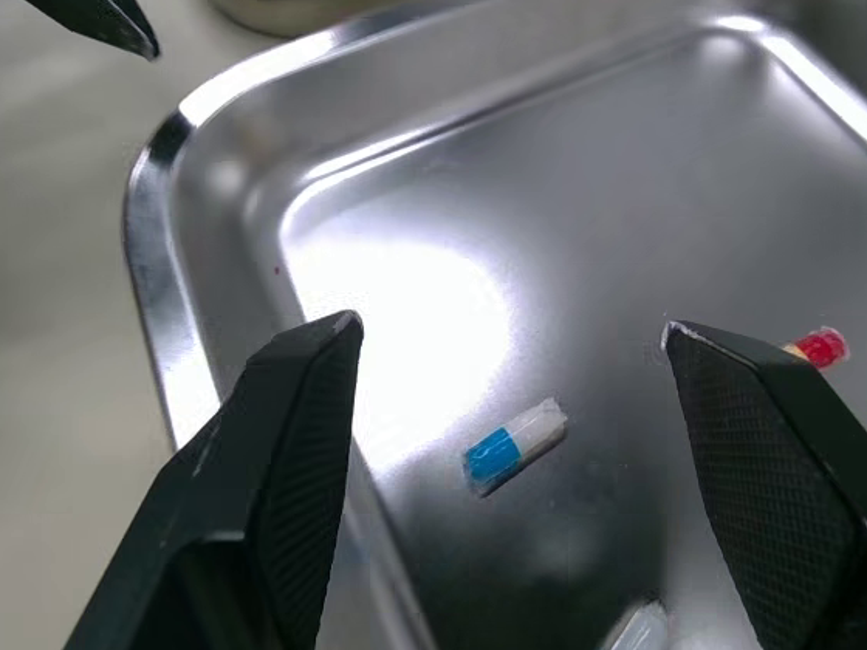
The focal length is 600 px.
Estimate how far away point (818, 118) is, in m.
0.174
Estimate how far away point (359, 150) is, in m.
0.170
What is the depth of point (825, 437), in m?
0.064
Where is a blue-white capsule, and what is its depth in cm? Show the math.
Position in the image: (513, 446)
Edges: (466, 480), (561, 412)
Apparent size = sqrt((561 - 466)**2 + (480 - 412)**2) = 117 px
True size ~ 2.6 cm
Depth = focal length * true size / apparent size = 600 * 2.6 / 117 = 13.3 cm
